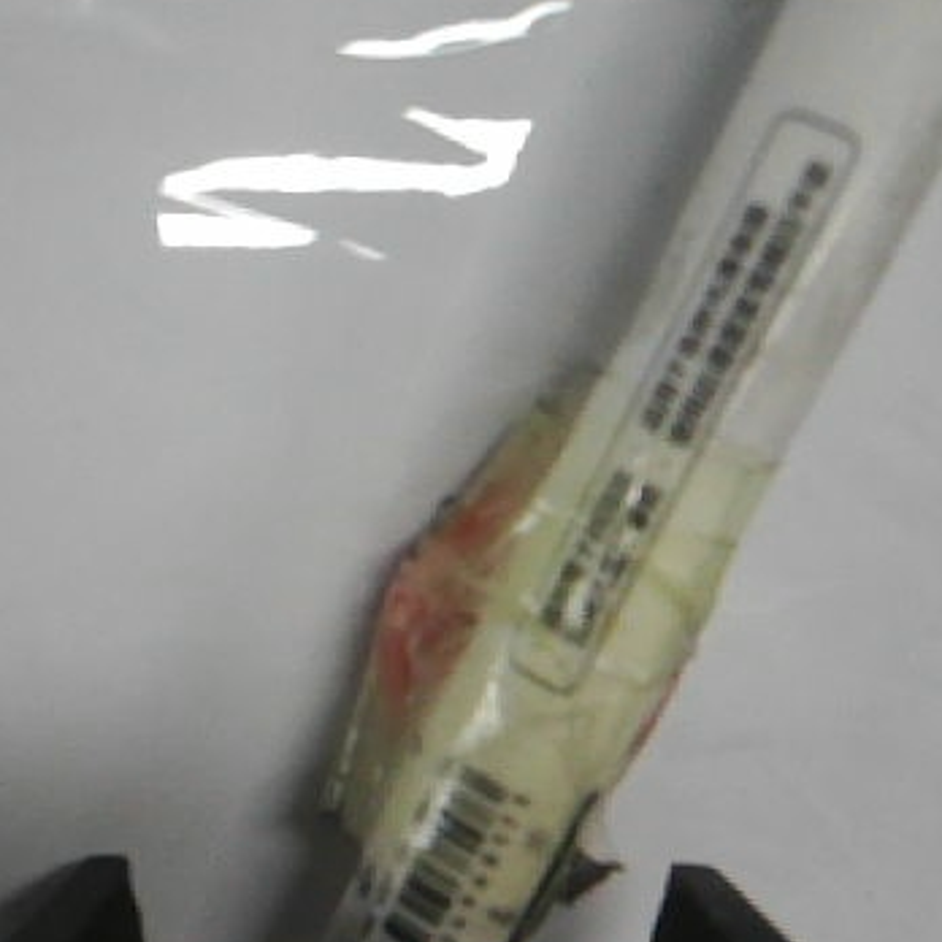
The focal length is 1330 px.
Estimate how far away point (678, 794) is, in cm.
14.0
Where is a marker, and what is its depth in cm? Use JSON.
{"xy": [542, 618], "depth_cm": 10.3}
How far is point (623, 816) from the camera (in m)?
0.139
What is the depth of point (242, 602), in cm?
12.0
